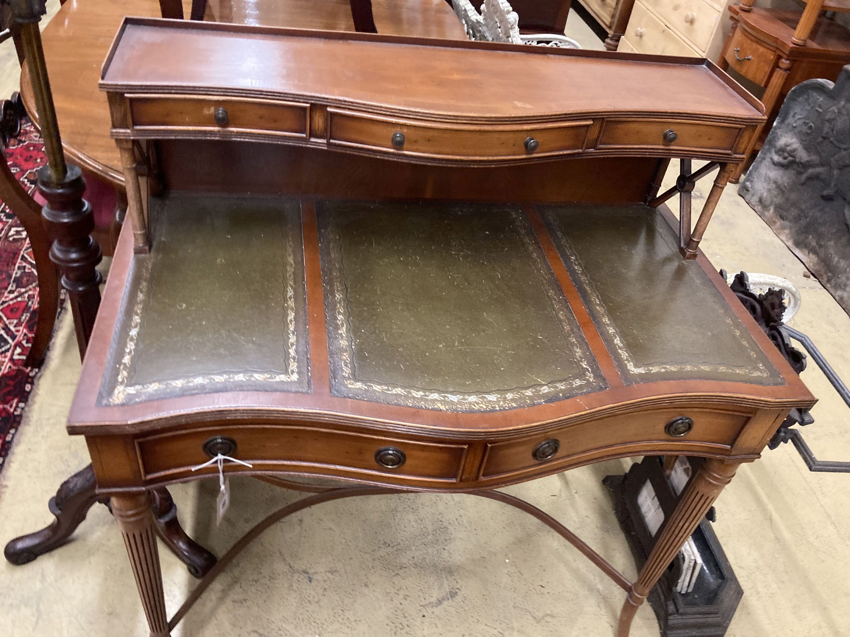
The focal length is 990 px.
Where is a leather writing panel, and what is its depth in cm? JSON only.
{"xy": [446, 308], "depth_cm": 143.1}
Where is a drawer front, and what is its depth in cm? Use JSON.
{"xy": [302, 453], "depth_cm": 132.0}
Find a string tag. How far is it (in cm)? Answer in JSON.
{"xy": [222, 484], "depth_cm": 130.2}
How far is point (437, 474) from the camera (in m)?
1.349
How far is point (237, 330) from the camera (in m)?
1.327
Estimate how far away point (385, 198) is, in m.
1.626
